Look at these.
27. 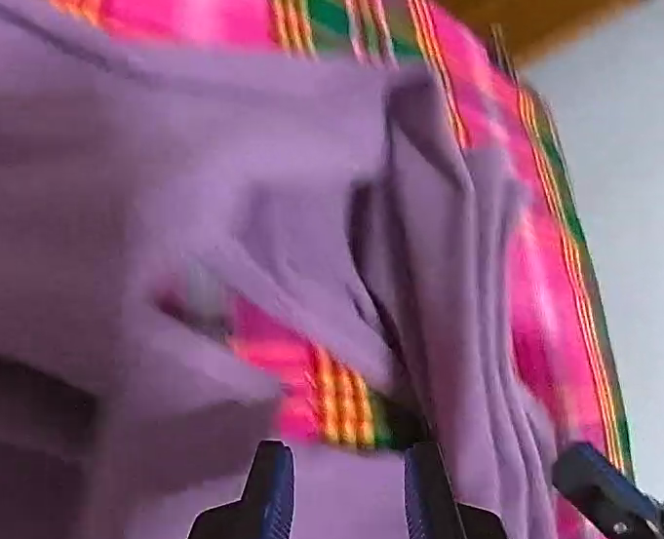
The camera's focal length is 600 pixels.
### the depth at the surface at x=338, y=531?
0.223 metres.

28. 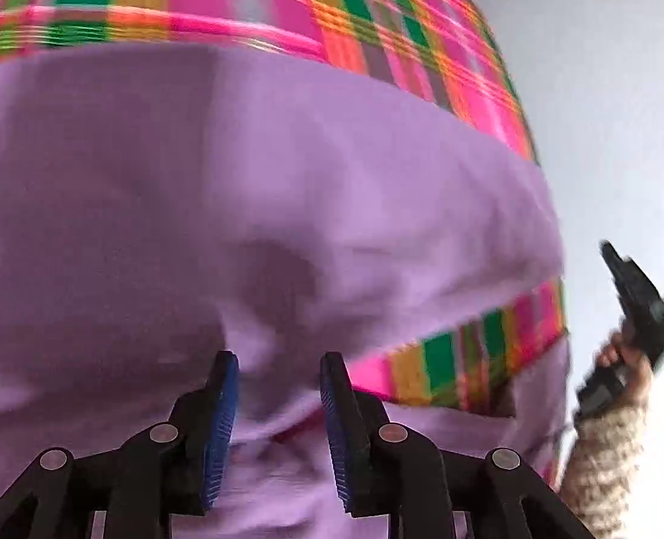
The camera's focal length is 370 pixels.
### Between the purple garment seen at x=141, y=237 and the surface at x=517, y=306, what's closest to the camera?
The purple garment seen at x=141, y=237.

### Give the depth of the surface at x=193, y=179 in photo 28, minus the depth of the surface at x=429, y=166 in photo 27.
-0.112 metres.

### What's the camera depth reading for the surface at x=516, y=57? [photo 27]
0.961 metres.

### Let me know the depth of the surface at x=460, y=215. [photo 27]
0.238 metres.

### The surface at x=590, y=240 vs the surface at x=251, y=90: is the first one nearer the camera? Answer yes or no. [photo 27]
No.

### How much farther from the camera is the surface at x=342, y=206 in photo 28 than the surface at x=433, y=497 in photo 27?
0.076 metres.

